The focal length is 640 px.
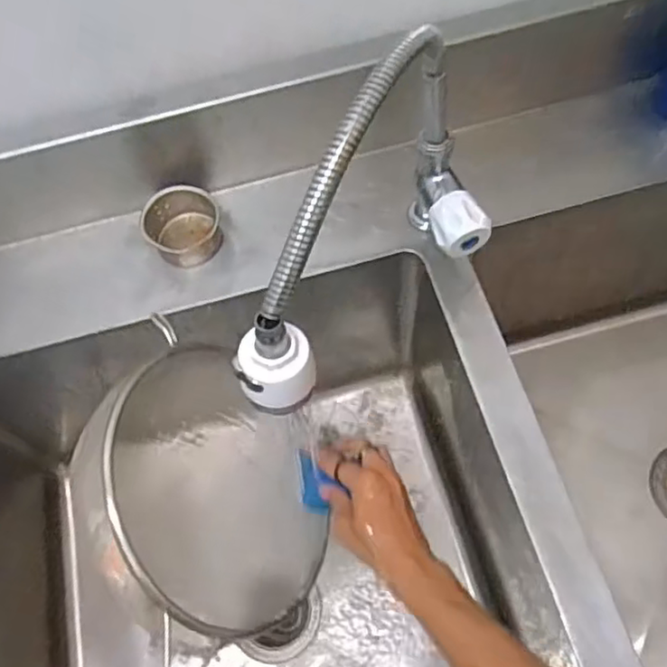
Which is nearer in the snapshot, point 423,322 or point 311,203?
point 311,203

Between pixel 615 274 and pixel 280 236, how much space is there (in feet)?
1.523

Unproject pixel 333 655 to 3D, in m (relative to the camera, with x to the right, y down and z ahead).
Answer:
(0.001, 0.380, 0.756)

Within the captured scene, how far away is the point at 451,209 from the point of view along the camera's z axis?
547 millimetres

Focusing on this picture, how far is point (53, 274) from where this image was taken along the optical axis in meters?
0.664

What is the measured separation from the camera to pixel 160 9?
96.5cm

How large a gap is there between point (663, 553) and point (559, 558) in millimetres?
383

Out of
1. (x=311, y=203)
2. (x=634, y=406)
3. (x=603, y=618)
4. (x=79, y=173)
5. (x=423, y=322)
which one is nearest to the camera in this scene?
(x=311, y=203)

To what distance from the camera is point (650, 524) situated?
797 mm

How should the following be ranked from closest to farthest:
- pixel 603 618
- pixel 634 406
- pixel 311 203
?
1. pixel 311 203
2. pixel 603 618
3. pixel 634 406

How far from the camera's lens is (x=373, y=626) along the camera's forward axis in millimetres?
765

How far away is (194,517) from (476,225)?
1.627ft

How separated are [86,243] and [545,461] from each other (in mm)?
498

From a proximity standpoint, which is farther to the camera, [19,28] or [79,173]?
[19,28]

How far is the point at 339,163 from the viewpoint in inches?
13.40

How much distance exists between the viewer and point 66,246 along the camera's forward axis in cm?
66.9

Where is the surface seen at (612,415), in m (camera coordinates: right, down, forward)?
(0.382, 0.112, 0.880)

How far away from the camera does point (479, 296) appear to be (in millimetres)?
581

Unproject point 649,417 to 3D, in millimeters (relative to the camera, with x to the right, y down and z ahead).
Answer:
(429, 113, 871)

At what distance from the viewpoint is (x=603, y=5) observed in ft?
1.973

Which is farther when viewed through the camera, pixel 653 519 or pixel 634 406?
pixel 634 406

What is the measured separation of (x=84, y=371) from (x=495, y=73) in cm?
51.6

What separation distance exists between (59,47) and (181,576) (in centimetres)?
78.3
